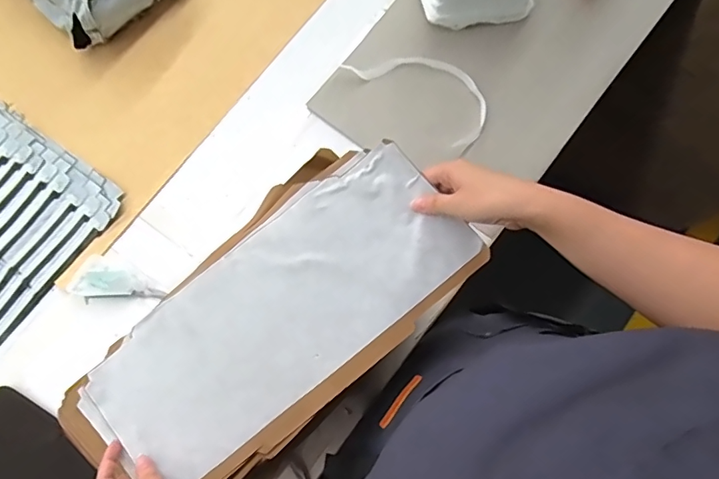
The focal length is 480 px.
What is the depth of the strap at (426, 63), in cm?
75.0
